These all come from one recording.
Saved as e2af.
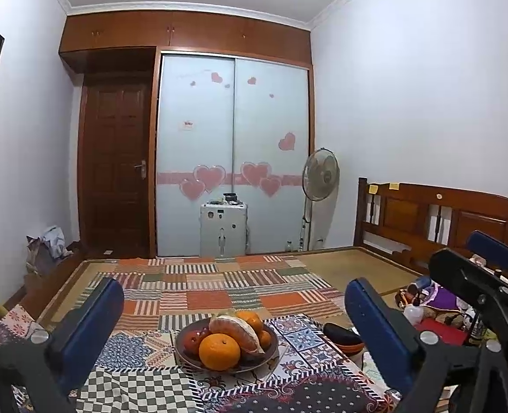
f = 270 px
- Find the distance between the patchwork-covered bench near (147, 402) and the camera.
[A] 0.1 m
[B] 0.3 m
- B
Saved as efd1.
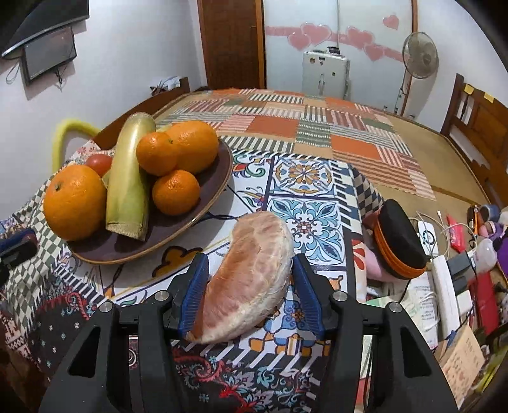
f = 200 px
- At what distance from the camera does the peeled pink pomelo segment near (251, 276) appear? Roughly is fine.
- 0.1 m
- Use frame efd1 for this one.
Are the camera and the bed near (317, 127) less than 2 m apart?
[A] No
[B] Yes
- B
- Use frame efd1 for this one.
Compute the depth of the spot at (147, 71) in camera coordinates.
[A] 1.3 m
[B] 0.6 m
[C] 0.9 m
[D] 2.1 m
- A
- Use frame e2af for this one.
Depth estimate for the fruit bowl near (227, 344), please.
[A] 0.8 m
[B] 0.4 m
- B
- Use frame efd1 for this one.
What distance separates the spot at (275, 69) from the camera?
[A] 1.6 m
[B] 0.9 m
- A
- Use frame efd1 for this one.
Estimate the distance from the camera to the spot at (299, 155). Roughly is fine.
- 0.2 m
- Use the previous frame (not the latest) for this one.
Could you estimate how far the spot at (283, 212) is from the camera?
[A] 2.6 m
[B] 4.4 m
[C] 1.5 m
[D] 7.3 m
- A
